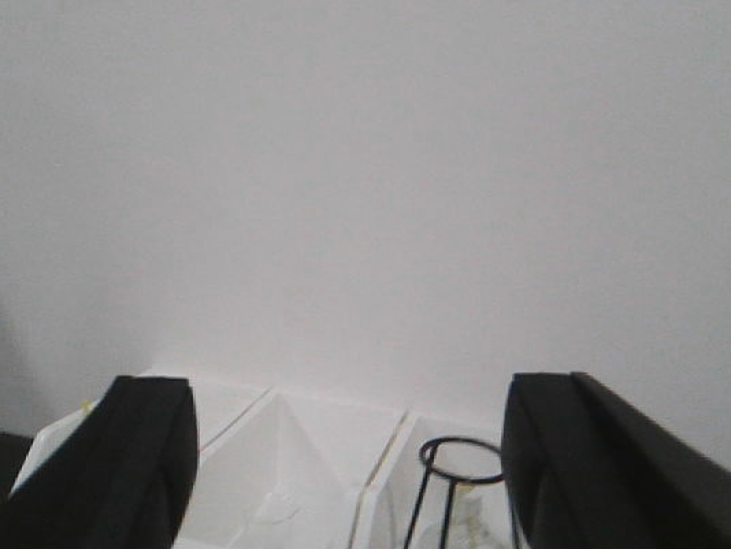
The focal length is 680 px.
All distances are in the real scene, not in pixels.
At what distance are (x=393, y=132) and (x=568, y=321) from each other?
10.02 inches

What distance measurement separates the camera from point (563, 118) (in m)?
0.638

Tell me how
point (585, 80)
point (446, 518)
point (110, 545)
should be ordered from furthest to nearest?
1. point (585, 80)
2. point (446, 518)
3. point (110, 545)

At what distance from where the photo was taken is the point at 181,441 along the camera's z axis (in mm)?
105

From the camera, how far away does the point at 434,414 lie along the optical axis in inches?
28.55

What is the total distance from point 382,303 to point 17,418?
513 millimetres

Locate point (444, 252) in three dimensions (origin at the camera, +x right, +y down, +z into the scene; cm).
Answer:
(8.0, -2.2, 69.2)

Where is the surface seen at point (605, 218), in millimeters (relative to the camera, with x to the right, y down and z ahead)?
(226, -53, 646)

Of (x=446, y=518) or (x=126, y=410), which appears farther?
(x=446, y=518)

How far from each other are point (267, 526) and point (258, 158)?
0.376 metres

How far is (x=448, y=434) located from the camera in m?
0.706

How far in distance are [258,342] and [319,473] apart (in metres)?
0.157

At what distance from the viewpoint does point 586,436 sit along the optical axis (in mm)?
98

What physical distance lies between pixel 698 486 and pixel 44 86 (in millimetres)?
850

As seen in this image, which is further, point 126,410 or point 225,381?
point 225,381

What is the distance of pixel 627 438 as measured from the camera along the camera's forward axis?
91 mm

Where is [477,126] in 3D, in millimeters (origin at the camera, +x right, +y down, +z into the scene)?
(109, -145, 660)

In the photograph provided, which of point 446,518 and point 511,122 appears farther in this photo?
point 511,122

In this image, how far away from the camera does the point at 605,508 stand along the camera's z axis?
8.4cm

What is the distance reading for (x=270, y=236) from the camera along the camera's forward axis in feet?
2.427

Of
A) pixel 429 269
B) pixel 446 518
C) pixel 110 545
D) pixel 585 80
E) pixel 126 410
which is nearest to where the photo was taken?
pixel 110 545

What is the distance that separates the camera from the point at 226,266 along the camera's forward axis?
0.760 metres

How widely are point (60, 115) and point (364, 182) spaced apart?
1.232 ft
